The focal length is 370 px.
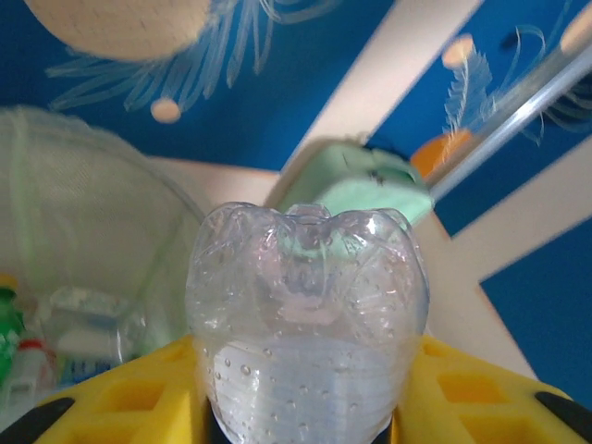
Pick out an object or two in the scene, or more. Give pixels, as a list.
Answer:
- clear bottle (305, 315)

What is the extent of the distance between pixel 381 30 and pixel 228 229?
1.636 ft

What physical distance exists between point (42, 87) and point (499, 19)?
613mm

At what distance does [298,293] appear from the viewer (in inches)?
2.80

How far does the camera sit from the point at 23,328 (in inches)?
14.89

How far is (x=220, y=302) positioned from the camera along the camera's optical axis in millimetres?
69

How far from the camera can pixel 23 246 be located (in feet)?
1.215

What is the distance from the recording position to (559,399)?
0.062 m

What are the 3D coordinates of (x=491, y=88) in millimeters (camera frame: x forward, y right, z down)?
(654, 354, -242)

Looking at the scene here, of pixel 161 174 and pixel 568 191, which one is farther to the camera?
pixel 568 191

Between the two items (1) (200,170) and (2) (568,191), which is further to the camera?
(2) (568,191)

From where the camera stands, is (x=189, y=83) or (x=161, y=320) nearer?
(x=161, y=320)

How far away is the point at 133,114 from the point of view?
0.465 m

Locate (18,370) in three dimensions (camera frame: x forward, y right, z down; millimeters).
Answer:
(357, -275, 147)

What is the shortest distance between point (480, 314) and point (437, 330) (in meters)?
0.116

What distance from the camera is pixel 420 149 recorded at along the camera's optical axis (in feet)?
2.439

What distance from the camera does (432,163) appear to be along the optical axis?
802 millimetres

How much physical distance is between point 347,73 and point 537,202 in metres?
0.457
